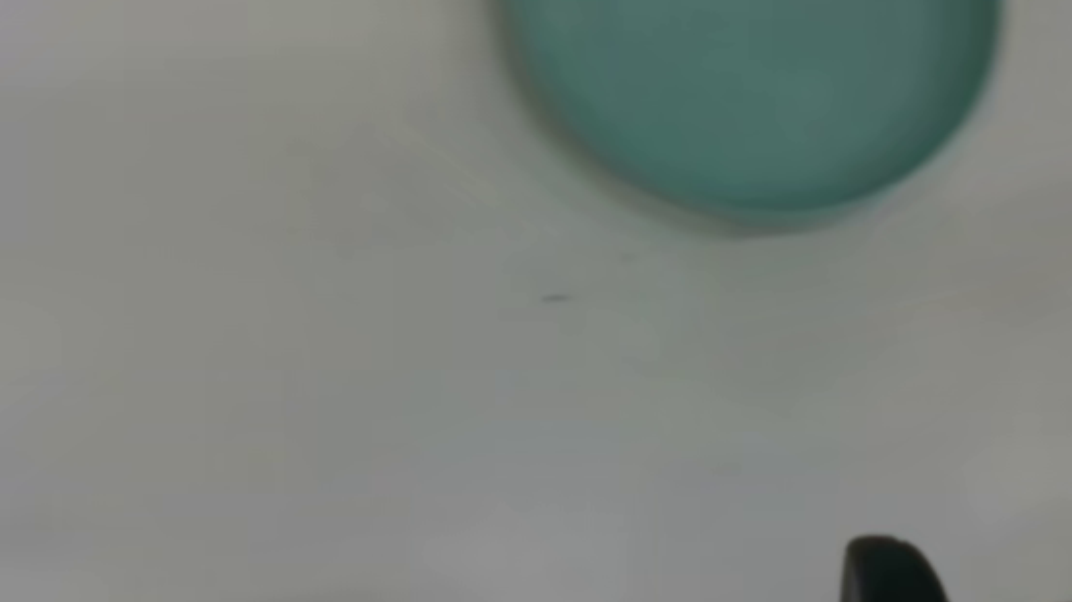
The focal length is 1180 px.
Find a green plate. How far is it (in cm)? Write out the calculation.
Position in the image: (753, 41)
Opposite edges: (507, 50), (995, 50)
Apparent size = 995 − 507 = 488 px
True size ≈ 19.7 cm
Distance from the camera = focal length × true size ÷ apparent size = 1180 × 19.7 ÷ 488 = 47.6 cm
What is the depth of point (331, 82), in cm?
42.8
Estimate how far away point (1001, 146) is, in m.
0.479
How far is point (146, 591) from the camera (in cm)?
37.5
